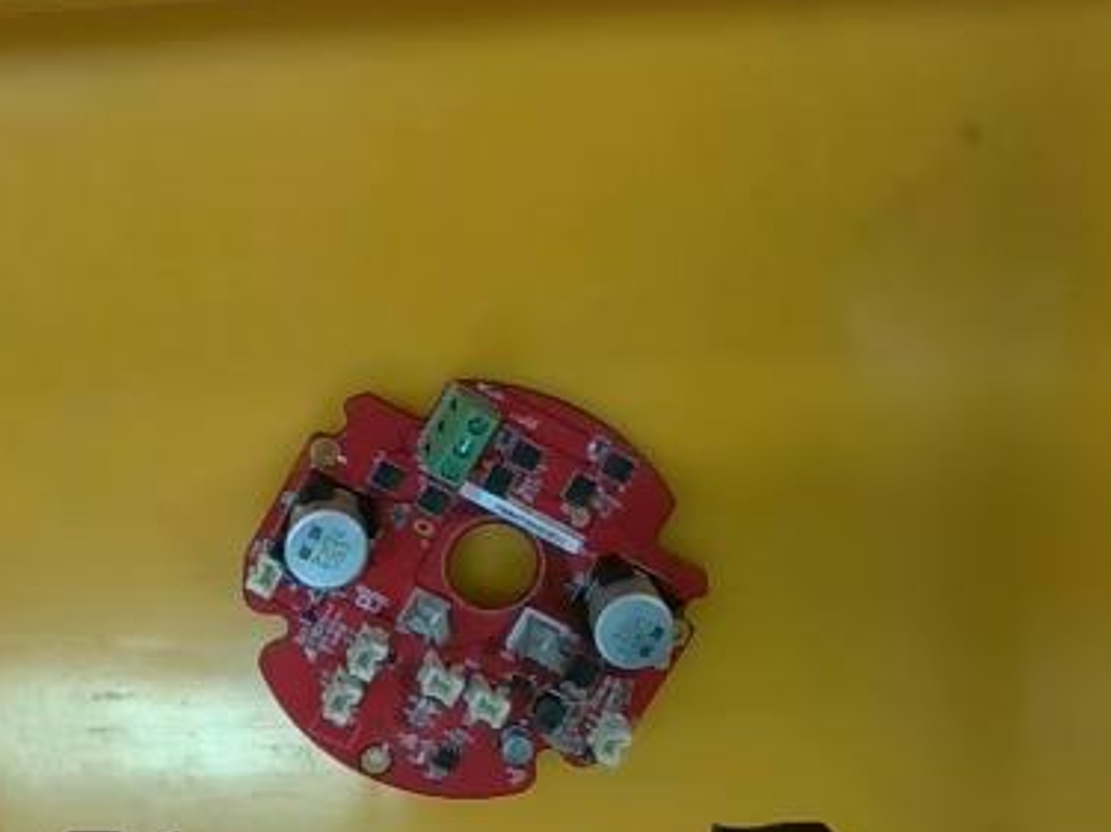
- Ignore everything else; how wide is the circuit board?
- ~8.8 cm
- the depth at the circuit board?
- ~24.3 cm
